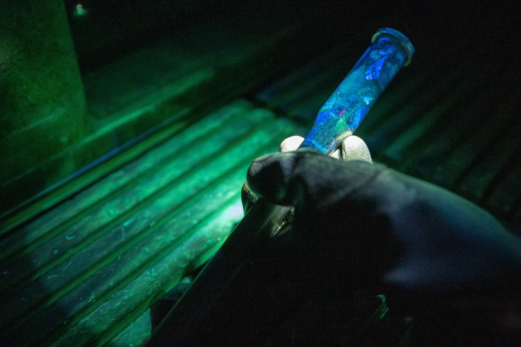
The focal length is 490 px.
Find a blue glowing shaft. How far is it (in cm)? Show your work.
Position in the image: (359, 90)
Endpoints: (314, 147), (402, 34)
Size in the image = √((402 − 314)² + (147 − 34)²) = 143 px
Real size ≈ 11.0 cm
Distance from the camera = focal length × real size ÷ size in the image = 490 × 11.0 ÷ 143 = 37.7 cm
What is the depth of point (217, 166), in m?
0.457
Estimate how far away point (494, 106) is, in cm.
48.0
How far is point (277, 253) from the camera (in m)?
0.312
